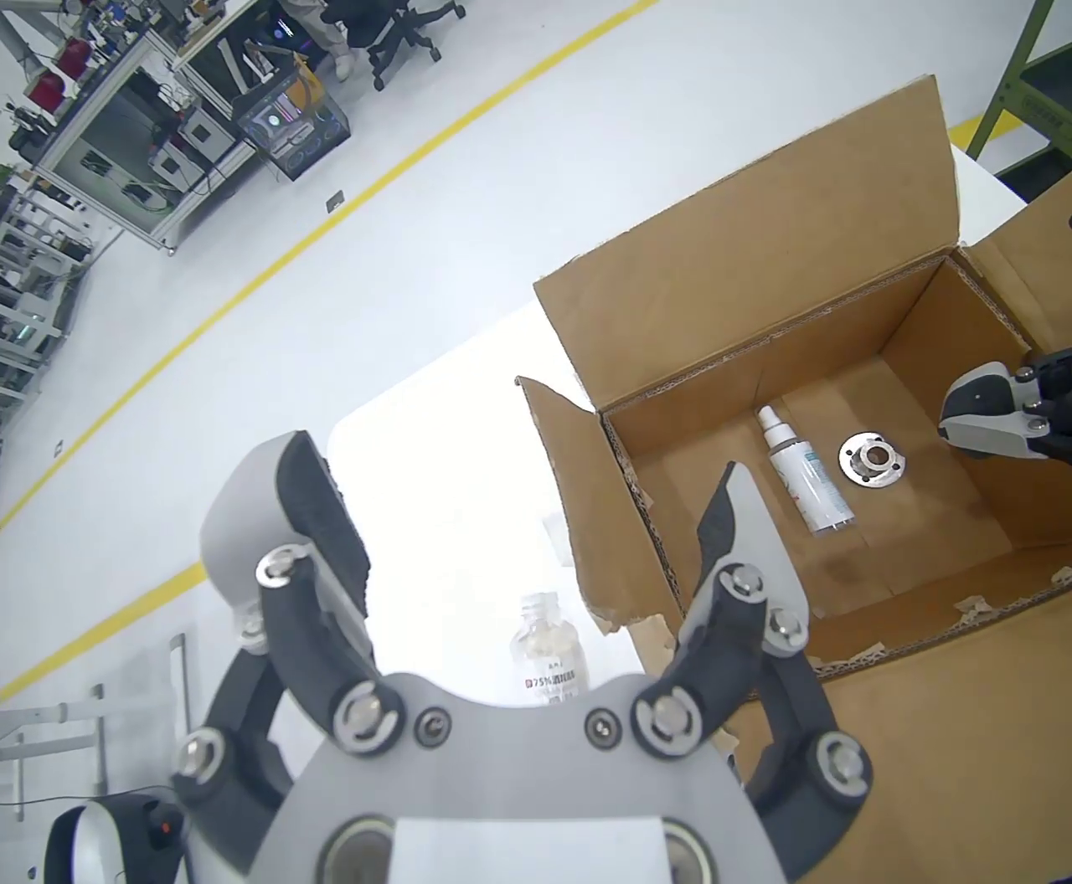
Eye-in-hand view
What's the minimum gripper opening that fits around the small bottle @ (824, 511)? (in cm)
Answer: ~4 cm
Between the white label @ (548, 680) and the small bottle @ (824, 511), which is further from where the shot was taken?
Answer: The white label
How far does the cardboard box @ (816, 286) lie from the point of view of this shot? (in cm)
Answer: ~29 cm
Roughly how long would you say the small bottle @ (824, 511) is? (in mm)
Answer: ~137 mm
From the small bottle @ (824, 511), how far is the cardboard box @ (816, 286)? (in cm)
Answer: ~20 cm
